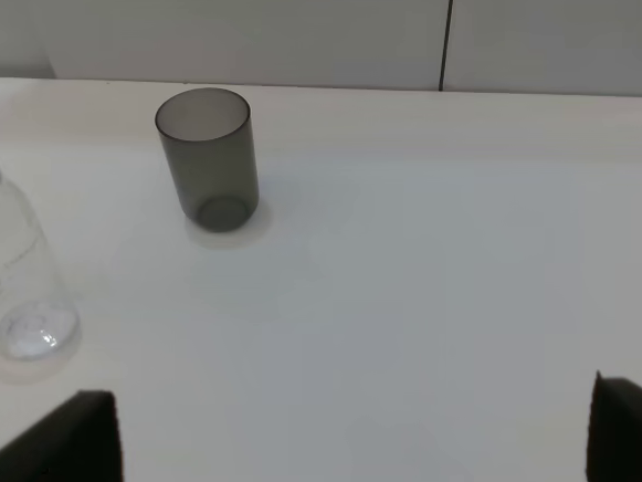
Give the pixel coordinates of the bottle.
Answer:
(19, 279)
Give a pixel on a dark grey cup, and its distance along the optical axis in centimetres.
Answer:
(209, 157), 46.4 cm
